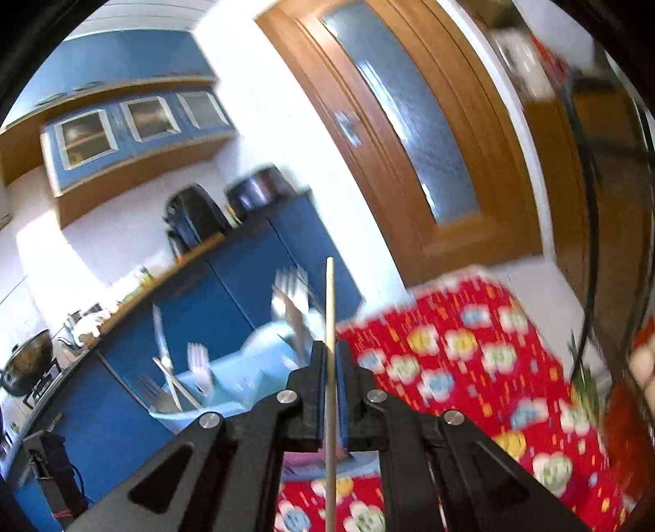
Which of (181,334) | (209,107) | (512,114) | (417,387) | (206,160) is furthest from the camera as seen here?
(206,160)

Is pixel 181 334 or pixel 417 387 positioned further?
pixel 181 334

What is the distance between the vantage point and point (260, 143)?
4.155 ft

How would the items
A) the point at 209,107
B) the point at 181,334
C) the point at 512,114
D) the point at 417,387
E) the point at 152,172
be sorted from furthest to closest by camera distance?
the point at 209,107 > the point at 152,172 > the point at 512,114 > the point at 181,334 > the point at 417,387

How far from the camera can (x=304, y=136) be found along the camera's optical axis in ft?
3.828

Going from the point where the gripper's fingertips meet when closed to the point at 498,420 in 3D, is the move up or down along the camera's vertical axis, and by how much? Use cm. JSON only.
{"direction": "down", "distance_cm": 8.1}

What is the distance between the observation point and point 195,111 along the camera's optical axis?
98.9 cm

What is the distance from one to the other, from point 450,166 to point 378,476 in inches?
47.89

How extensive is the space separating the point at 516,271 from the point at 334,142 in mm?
1145

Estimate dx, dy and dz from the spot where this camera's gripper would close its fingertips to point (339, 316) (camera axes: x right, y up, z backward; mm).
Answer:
(59, -135, -1215)

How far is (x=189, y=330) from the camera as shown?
660 mm

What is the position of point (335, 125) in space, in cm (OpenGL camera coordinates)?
(3.3, 78.1, -105.9)

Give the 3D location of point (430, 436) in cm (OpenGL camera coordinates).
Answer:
(3.1, -4.6, -6.2)

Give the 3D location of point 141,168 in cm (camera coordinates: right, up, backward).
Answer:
(-86.4, 53.8, -83.1)

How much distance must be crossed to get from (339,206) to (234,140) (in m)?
0.797

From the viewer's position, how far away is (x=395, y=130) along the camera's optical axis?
3.232ft

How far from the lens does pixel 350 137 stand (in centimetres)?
107.0

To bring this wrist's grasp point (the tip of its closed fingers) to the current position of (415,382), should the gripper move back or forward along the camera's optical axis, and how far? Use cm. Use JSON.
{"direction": "forward", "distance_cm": 12.5}

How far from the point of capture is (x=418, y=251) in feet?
4.198

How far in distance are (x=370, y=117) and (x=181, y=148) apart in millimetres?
929

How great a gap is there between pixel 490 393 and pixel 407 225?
1146 mm

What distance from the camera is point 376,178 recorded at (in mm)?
1148

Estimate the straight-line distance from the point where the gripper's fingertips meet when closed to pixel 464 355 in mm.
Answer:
193

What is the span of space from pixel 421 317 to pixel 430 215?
38.96 inches

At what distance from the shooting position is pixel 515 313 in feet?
0.780

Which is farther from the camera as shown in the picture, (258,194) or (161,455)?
(258,194)

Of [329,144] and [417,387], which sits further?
[329,144]
